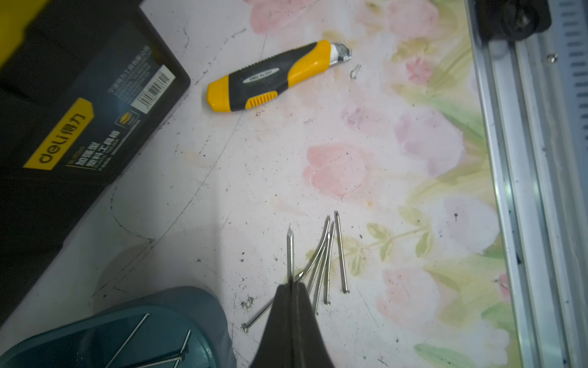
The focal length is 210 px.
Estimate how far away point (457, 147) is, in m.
0.222
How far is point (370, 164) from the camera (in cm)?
21.8
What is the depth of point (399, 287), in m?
0.209
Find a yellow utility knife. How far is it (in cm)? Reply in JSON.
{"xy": [254, 85], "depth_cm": 20.1}
